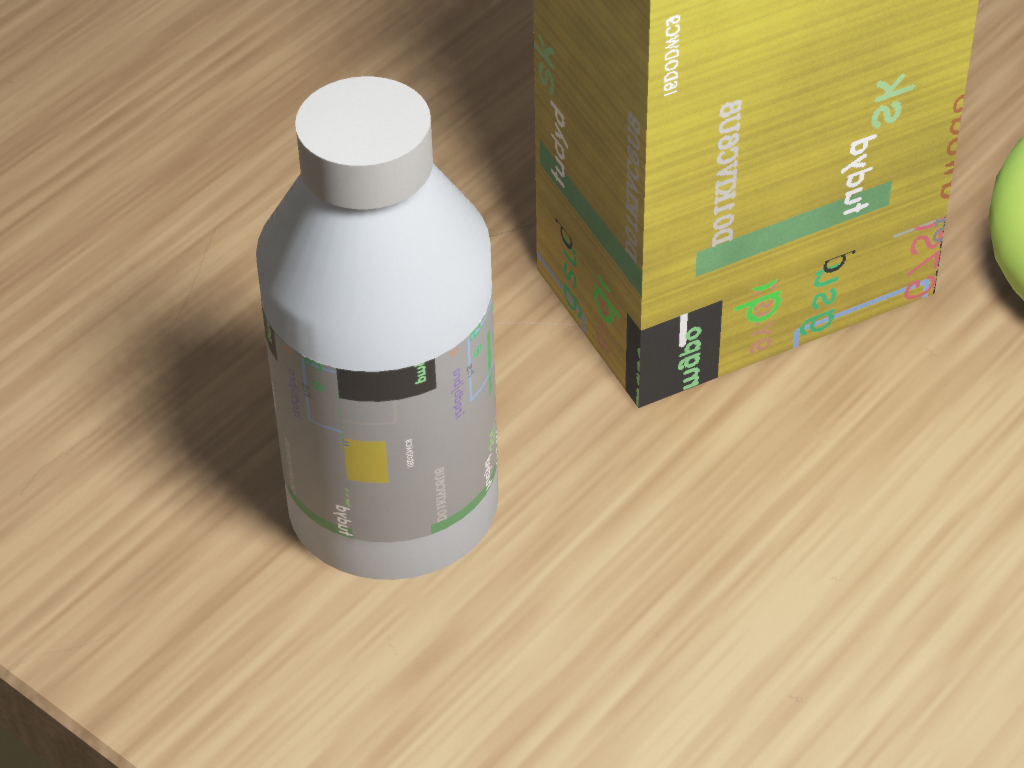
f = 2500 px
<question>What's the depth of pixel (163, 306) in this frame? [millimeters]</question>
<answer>698 millimeters</answer>
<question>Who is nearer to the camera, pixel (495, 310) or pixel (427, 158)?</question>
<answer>pixel (427, 158)</answer>
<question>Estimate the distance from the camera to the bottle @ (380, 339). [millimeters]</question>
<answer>566 millimeters</answer>
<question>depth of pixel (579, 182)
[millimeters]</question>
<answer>649 millimeters</answer>
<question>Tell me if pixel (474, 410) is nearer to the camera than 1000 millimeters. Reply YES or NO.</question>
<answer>YES</answer>
